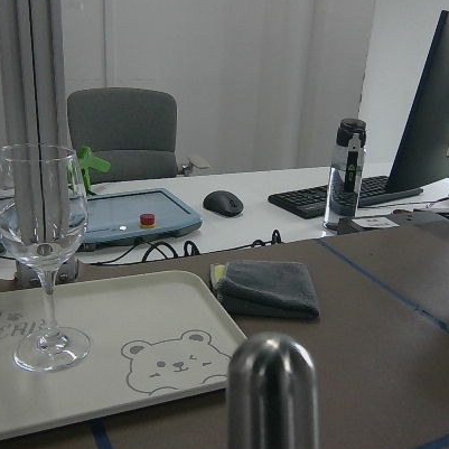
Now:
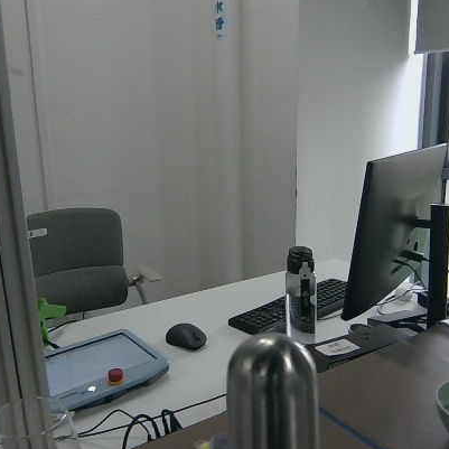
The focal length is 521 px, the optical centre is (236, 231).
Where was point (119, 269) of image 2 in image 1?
[170, 155]
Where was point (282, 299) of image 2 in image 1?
[327, 185]
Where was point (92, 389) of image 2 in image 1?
[123, 228]
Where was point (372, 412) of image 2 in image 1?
[398, 268]
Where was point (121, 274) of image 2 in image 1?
[171, 161]
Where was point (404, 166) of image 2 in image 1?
out of view
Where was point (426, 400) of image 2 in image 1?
out of view
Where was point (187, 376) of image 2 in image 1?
[217, 234]
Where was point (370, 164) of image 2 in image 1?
[444, 13]
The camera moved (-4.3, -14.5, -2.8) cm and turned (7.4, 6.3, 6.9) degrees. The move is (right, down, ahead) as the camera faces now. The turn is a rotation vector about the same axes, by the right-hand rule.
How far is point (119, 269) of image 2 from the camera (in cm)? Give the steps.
Match in image 1: (170, 155)
Lens distortion: small
With the camera's turn undone = (170, 155) rotated by (-7.4, -6.3, -6.9) degrees = (107, 234)
Disparity in y = 234 - 269 = -35 px
Pixels from centre = 234 - 231 = 3 px
Depth = (focal length · move down - pixels from centre · move ahead) / disparity = (521 · (-14.5) - 3 · (-2.8)) / (-35) = (-7554.5 - (-8.4)) / (-35) = -7546.1 / (-35) = 215.6 cm
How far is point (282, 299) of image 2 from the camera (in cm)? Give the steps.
Match in image 1: (327, 185)
Lens distortion: small
With the camera's turn undone = (327, 185) rotated by (-7.4, -6.3, -6.9) degrees = (267, 245)
Disparity in y = 245 - 299 = -54 px
Pixels from centre = 245 - 231 = 14 px
Depth = (focal length · move down - pixels from centre · move ahead) / disparity = (521 · (-14.5) - 14 · (-2.8)) / (-54) = (-7554.5 - (-39.2)) / (-54) = -7515.3 / (-54) = 139.2 cm
